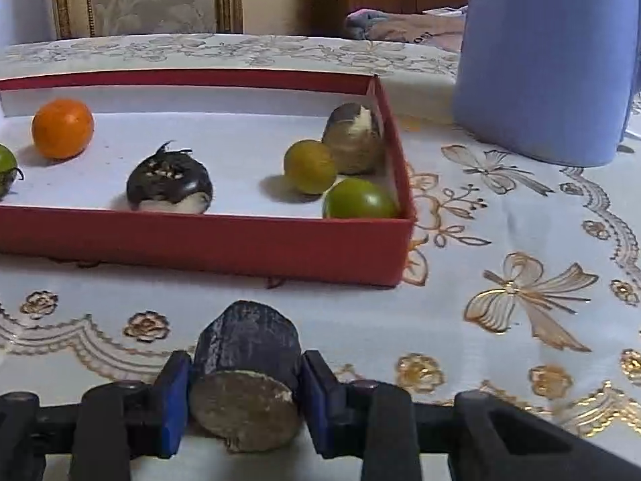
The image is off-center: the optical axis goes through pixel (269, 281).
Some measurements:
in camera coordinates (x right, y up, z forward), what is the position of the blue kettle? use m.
(0.209, 0.120, 0.276)
